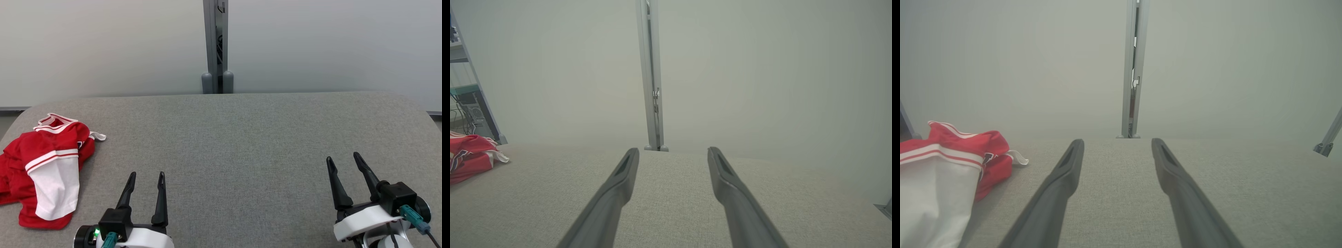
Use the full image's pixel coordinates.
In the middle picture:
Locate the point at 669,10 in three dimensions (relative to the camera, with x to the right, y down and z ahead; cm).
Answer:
(-0.4, -36.4, 54.4)

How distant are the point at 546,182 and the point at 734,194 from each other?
386 millimetres

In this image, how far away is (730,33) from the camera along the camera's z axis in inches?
20.83

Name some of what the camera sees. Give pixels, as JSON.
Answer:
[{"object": "garment", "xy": [467, 154]}]

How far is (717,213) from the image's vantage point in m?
0.251

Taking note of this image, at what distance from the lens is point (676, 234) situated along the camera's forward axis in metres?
0.222

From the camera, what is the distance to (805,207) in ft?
0.867

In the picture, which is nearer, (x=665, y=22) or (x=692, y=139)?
(x=665, y=22)

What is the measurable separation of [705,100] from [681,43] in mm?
216

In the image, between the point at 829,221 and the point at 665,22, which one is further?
the point at 665,22

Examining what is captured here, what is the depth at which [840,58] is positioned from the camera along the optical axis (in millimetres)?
480

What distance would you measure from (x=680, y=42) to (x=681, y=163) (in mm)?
410

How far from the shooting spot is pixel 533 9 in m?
0.624

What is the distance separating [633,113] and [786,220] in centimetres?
59.6

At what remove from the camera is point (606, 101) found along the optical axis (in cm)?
71.6

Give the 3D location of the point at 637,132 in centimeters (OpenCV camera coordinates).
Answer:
(-14.2, 4.5, 74.2)

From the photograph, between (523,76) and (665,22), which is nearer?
(665,22)

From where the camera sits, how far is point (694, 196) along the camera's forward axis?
28.4 centimetres
